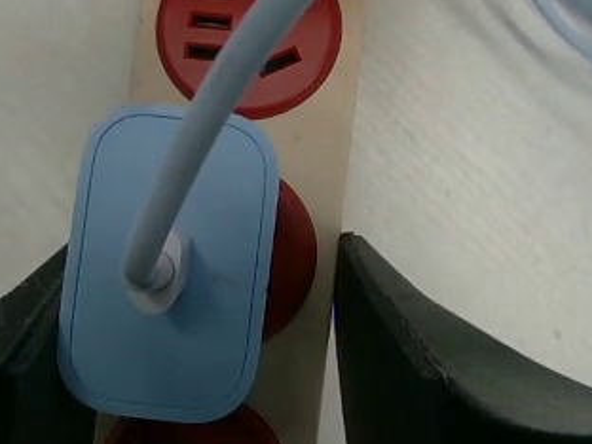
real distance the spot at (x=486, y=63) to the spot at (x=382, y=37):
29 millimetres
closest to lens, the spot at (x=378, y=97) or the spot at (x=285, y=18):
The spot at (x=285, y=18)
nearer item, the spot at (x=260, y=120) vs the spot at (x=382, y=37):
The spot at (x=260, y=120)
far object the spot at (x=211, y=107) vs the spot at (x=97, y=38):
The spot at (x=97, y=38)
